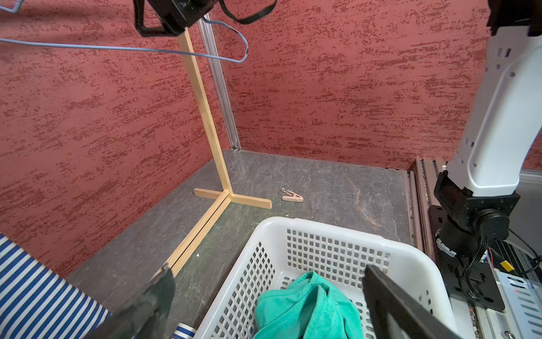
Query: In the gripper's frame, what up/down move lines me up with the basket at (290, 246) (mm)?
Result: 195 down
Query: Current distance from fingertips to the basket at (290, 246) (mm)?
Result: 278
